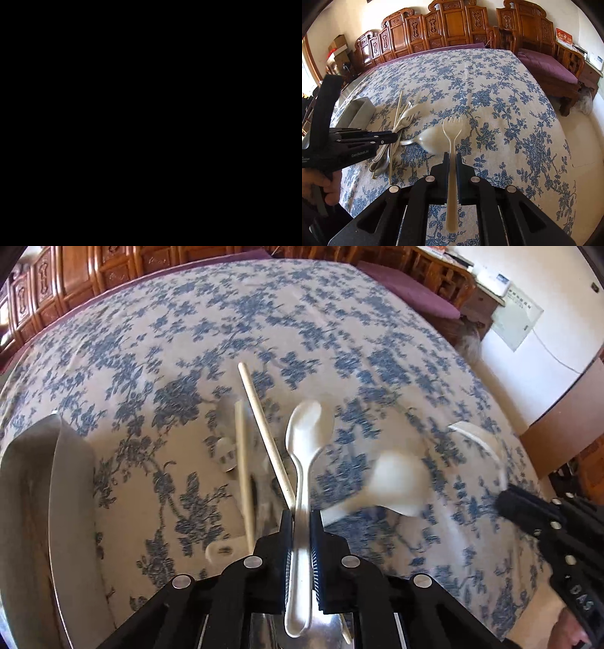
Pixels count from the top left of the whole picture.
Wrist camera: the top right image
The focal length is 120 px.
> Which of the surface at (500, 173) and the surface at (394, 85) is at the greater distance from the camera?
(A) the surface at (500, 173) (B) the surface at (394, 85)
B
> What is the Euclidean distance between the cream plastic fork at pixel (452, 132) and the surface at (489, 38)?
(A) 1094 mm (B) 1694 mm (C) 457 mm (D) 707 mm
A
> From the camera's viewpoint, is the surface at (489, 38) closer in than the cream plastic fork at pixel (452, 132)?
(A) No (B) Yes
A
> How much is the distance from the surface at (394, 94) to the surface at (394, 85)?
(A) 63 mm (B) 131 mm (C) 30 mm
A
> does the surface at (493, 51) sit further than 1000 mm away from the lens
(A) No (B) Yes
A
> Depth check: is the surface at (394, 94) in front of the surface at (452, 167) from the camera's point of view?
(A) Yes (B) No
B
> What is the direct line distance between the surface at (493, 51) and the surface at (452, 167)?
(A) 175 mm (B) 330 mm (C) 93 mm (D) 622 mm
D
